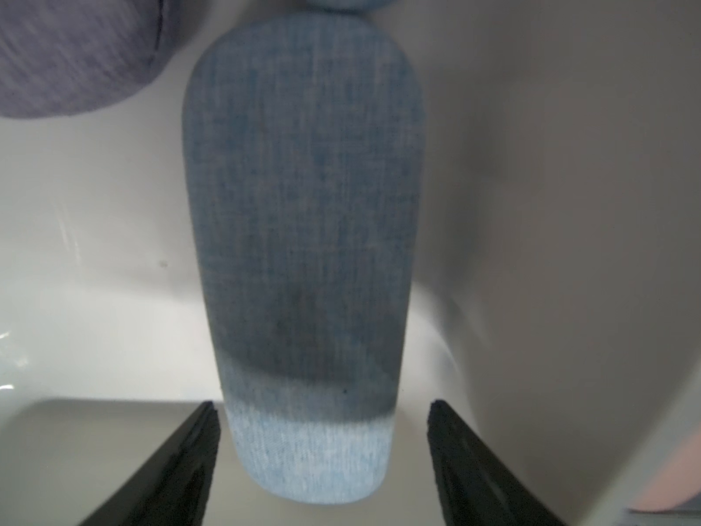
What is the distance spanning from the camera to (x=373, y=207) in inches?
2.78

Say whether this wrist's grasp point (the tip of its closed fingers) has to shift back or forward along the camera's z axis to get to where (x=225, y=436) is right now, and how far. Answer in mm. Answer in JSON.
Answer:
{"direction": "forward", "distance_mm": 44}

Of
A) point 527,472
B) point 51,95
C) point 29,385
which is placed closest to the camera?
point 51,95

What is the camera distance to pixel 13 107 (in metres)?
0.056

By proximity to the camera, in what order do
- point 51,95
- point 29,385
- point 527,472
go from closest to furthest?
1. point 51,95
2. point 527,472
3. point 29,385

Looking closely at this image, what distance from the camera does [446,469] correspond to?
0.291ft

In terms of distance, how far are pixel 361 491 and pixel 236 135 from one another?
0.380 feet

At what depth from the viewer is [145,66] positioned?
0.203ft

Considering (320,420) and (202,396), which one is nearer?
(320,420)

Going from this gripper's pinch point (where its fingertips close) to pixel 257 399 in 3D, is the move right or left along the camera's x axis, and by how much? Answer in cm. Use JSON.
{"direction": "left", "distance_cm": 2.1}

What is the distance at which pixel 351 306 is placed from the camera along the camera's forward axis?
79 mm

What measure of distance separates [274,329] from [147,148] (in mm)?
69

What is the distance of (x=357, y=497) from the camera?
0.109m

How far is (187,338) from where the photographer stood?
0.129m

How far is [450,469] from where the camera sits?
0.087 meters

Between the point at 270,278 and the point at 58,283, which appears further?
the point at 58,283

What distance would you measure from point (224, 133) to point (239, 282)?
0.111 ft

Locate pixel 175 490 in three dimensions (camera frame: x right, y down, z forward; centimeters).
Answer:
(-4.2, 5.0, 6.7)

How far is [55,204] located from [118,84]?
0.066 metres

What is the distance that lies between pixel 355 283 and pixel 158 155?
0.076 meters

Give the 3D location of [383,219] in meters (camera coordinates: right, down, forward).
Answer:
(0.007, -0.010, 0.072)

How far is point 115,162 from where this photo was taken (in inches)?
3.56

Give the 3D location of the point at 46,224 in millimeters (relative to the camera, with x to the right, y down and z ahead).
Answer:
(-112, -13, 98)

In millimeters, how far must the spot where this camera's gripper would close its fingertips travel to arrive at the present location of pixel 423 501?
68

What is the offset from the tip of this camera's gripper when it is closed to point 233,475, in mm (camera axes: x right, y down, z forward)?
(-46, 41, 36)

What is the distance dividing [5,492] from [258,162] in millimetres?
182

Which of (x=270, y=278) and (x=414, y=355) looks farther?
(x=414, y=355)
